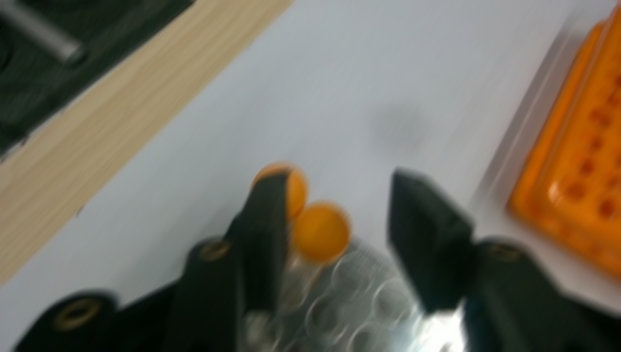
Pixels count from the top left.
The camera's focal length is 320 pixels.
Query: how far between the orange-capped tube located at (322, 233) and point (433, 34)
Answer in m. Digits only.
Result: 0.301
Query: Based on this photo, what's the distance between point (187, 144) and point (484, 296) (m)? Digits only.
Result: 0.243
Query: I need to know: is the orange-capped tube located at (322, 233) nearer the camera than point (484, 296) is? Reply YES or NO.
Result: NO
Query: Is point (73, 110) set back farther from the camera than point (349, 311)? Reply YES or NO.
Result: YES
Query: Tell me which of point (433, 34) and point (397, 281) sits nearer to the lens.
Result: point (397, 281)
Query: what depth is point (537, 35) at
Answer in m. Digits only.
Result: 0.325
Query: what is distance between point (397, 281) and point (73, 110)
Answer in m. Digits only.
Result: 0.311
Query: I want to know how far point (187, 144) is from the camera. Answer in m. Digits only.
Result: 0.258
